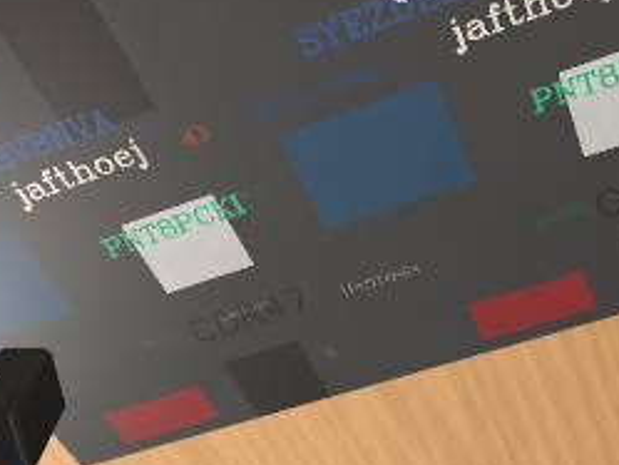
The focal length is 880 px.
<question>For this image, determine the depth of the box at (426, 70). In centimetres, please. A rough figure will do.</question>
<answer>17</answer>
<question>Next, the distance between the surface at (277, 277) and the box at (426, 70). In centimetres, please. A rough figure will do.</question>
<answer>6</answer>
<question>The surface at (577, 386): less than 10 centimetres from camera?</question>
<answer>No</answer>
